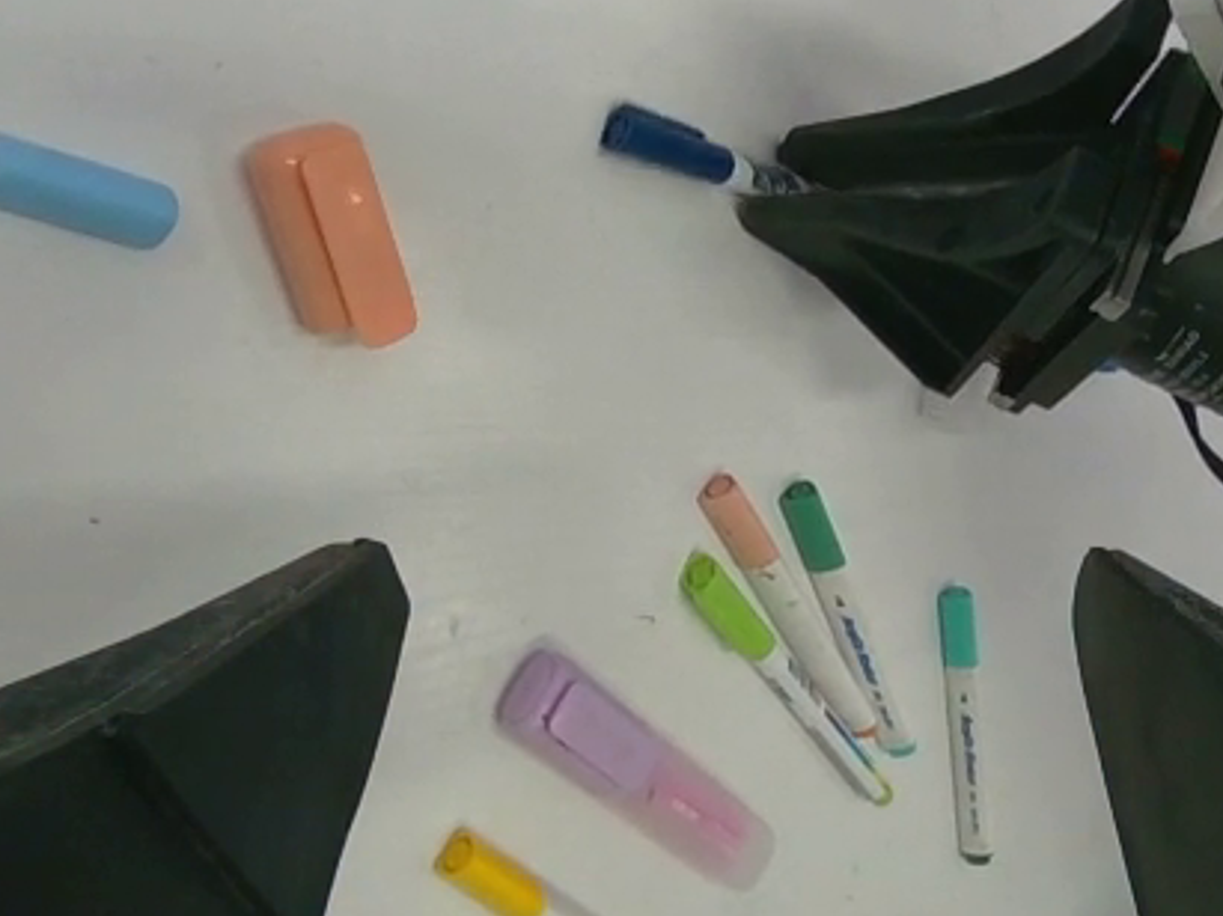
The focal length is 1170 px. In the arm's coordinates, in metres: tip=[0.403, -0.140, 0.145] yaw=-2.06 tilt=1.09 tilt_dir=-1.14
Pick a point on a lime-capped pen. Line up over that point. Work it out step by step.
Lime-capped pen: at (712, 590)
Where the gripper would land: (249, 467)
Gap right in the image ~ 0.130 m
Gap up in the image ~ -0.048 m
Image right, in the arm's axes = (cos(yaw), sin(yaw)) = (cos(-2.06), sin(-2.06)) = (-0.470, -0.883)
Image up, in the arm's axes = (-sin(yaw), cos(yaw)) = (0.883, -0.470)
Move = gap right * image right + gap up * image up = 0.130 * (-0.470, -0.883) + (-0.048) * (0.883, -0.470) = (-0.103, -0.092) m
Target = tip + move = (0.403, -0.140) + (-0.103, -0.092) = (0.300, -0.232) m
Length of the move = sqrt((-0.103)**2 + (-0.092)**2) = 0.138 m
Lined up before moving (within 0.02 m)? 0.138 >= 0.02, so no
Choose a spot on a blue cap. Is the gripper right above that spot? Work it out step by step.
Blue cap: at (37, 182)
Where the gripper would land: (249, 467)
Gap right in the image ~ -0.040 m
Gap up in the image ~ 0.054 m
Image right, in the arm's axes = (cos(yaw), sin(yaw)) = (cos(-2.06), sin(-2.06)) = (-0.470, -0.883)
Image up, in the arm's axes = (-sin(yaw), cos(yaw)) = (0.883, -0.470)
Move = gap right * image right + gap up * image up = -0.040 * (-0.470, -0.883) + 0.054 * (0.883, -0.470) = (0.066, 0.010) m
Target = tip + move = (0.403, -0.140) + (0.066, 0.010) = (0.469, -0.130) m
Length of the move = sqrt(0.066**2 + 0.010**2) = 0.067 m
Lined up (within 0.02 m)? 0.067 >= 0.02, so no
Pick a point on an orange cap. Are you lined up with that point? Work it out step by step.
Orange cap: at (727, 504)
Where the gripper would land: (249, 467)
Gap right in the image ~ 0.137 m
Gap up in the image ~ -0.023 m
Image right, in the arm's axes = (cos(yaw), sin(yaw)) = (cos(-2.06), sin(-2.06)) = (-0.470, -0.883)
Image up, in the arm's axes = (-sin(yaw), cos(yaw)) = (0.883, -0.470)
Move = gap right * image right + gap up * image up = 0.137 * (-0.470, -0.883) + (-0.023) * (0.883, -0.470) = (-0.085, -0.110) m
Target = tip + move = (0.403, -0.140) + (-0.085, -0.110) = (0.318, -0.250) m
Length of the move = sqrt((-0.085)**2 + (-0.110)**2) = 0.139 m
Lined up (within 0.02 m)? 0.139 >= 0.02, so no
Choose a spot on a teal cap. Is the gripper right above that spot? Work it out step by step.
Teal cap: at (804, 515)
Where the gripper would land: (249, 467)
Gap right in the image ~ 0.174 m
Gap up in the image ~ -0.032 m
Image right, in the arm's axes = (cos(yaw), sin(yaw)) = (cos(-2.06), sin(-2.06)) = (-0.470, -0.883)
Image up, in the arm's axes = (-sin(yaw), cos(yaw)) = (0.883, -0.470)
Move = gap right * image right + gap up * image up = 0.174 * (-0.470, -0.883) + (-0.032) * (0.883, -0.470) = (-0.110, -0.139) m
Target = tip + move = (0.403, -0.140) + (-0.110, -0.139) = (0.293, -0.279) m
Length of the move = sqrt((-0.110)**2 + (-0.139)**2) = 0.177 m
Lined up (within 0.02 m)? 0.177 >= 0.02, so no
